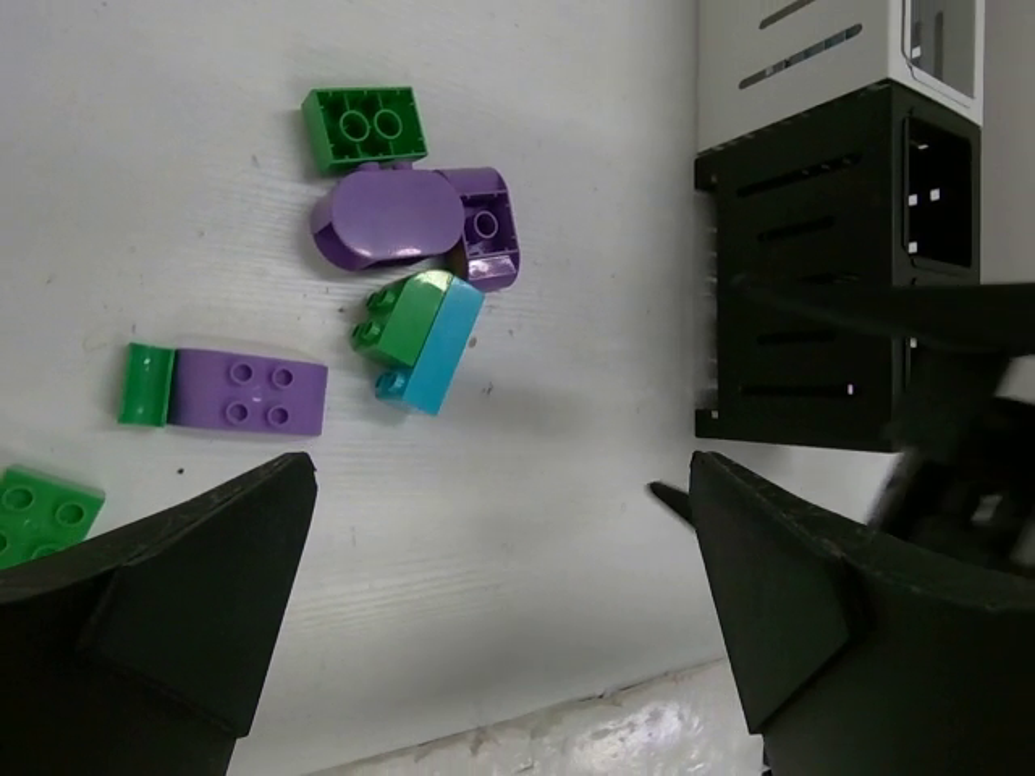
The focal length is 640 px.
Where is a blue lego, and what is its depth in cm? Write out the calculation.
Location: (422, 387)
Edge pixels: (403, 407), (458, 278)
Apparent size = √((458 − 403)² + (407 − 278)²) = 140 px
Actual size ≈ 6.5 cm
Depth = focal length × actual size / apparent size = 640 × 6.5 / 140 = 29.7 cm
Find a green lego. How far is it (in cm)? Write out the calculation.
Location: (358, 125)
Edge pixels: (310, 134), (418, 114)
Apparent size = √((418 − 310)² + (134 − 114)²) = 110 px
Actual size ≈ 5.0 cm
Depth = focal length × actual size / apparent size = 640 × 5.0 / 110 = 29.1 cm
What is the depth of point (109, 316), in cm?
24.4
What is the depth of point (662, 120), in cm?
40.7
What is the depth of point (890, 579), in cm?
7.2
